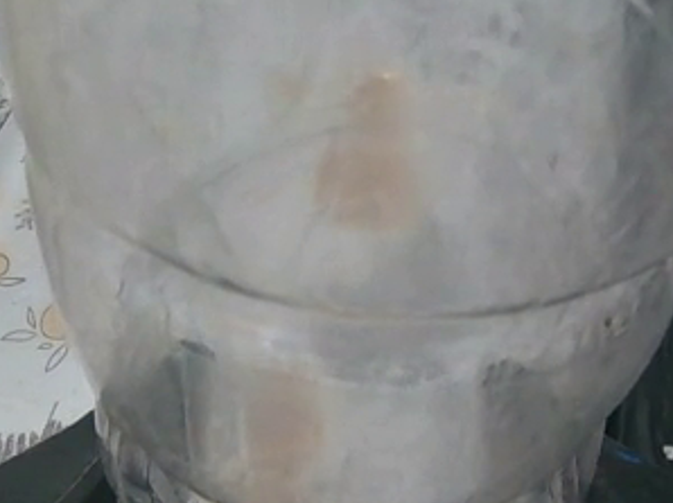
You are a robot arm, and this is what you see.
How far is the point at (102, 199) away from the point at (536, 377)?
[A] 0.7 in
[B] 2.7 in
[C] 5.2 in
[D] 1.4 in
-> D
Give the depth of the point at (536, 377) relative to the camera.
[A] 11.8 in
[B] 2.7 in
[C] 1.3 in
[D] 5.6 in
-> B
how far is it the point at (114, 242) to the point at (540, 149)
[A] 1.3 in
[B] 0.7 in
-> A
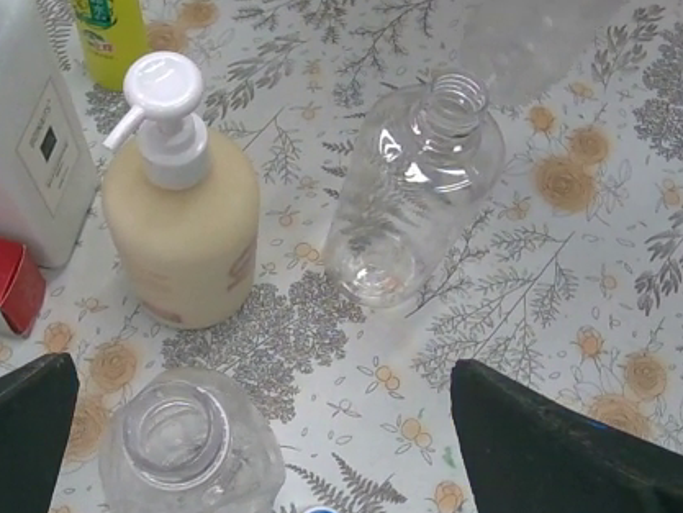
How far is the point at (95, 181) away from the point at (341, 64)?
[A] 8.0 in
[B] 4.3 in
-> A
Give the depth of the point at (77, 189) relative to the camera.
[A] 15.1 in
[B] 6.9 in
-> A
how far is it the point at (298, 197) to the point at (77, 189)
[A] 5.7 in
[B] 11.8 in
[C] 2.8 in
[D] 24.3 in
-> A
